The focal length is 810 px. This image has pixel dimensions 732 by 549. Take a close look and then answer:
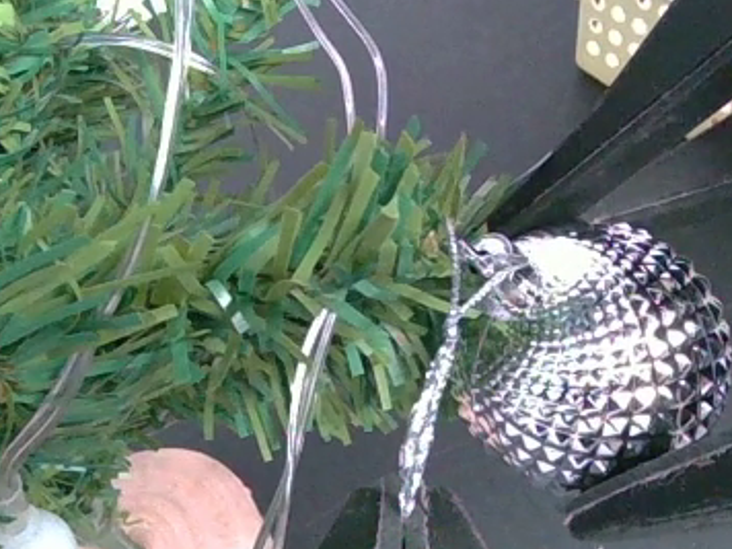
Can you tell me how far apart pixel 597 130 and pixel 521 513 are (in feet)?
0.710

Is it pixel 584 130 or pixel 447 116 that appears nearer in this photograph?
pixel 584 130

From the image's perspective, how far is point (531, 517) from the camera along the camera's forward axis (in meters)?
0.312

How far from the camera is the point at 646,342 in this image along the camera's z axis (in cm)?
12.3

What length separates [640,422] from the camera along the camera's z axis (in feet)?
0.397

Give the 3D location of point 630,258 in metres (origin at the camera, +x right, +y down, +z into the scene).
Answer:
(0.044, -0.003, 0.131)

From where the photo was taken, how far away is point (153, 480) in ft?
0.922

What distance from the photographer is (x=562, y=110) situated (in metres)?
0.460

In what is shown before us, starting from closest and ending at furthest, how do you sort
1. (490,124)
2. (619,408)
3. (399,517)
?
(399,517) → (619,408) → (490,124)

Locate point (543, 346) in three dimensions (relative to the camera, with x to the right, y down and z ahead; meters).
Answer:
(0.028, 0.011, 0.127)

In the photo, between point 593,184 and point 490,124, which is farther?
point 490,124

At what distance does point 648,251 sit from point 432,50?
1.303 ft

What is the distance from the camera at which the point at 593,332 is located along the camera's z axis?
0.126m

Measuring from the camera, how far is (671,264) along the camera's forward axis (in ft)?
0.428

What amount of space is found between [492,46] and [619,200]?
0.377 m

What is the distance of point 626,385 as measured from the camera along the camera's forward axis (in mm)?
122

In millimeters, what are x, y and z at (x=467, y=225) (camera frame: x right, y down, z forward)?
(18, -9, 139)

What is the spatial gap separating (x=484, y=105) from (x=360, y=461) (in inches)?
9.12

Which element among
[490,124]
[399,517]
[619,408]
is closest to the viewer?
[399,517]

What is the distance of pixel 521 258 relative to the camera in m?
0.131

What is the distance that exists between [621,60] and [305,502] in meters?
0.294

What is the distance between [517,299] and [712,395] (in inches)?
1.32

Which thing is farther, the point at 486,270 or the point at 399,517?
the point at 486,270
